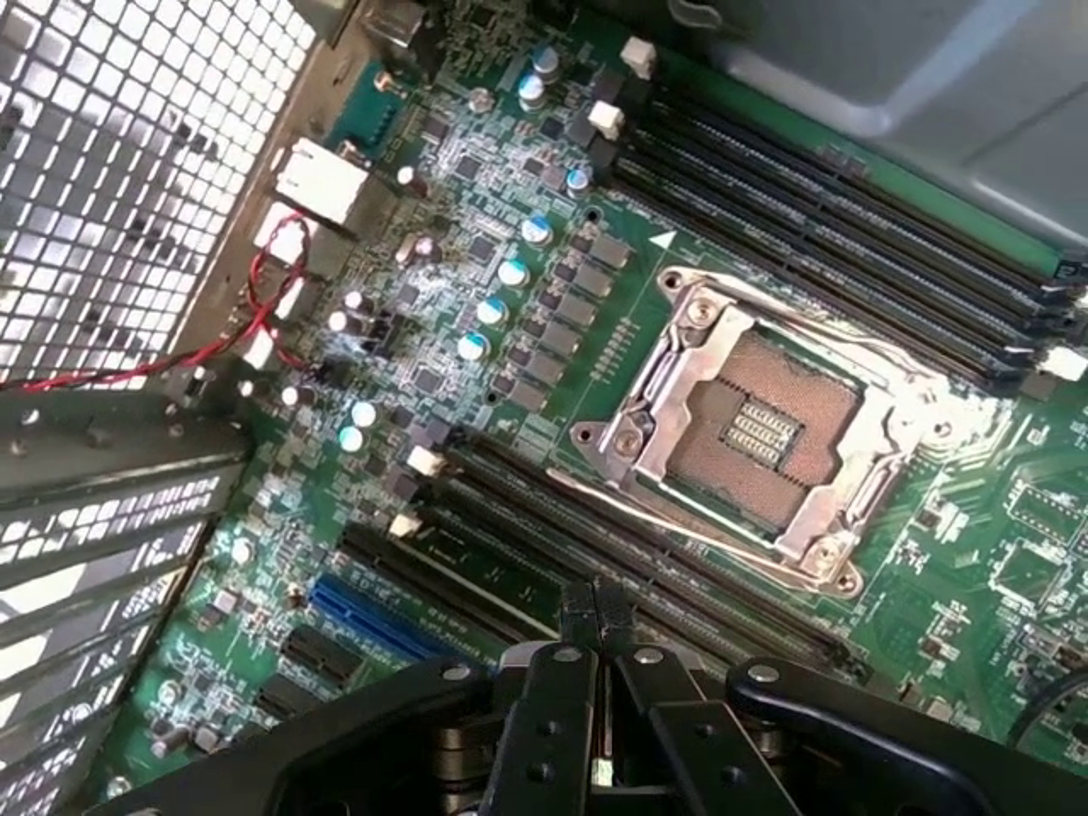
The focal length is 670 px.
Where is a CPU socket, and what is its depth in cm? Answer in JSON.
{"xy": [765, 429], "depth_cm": 20.8}
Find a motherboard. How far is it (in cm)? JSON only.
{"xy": [704, 357], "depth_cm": 20.1}
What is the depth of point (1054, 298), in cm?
19.0
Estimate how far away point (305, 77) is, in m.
0.18
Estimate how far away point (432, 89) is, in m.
0.22
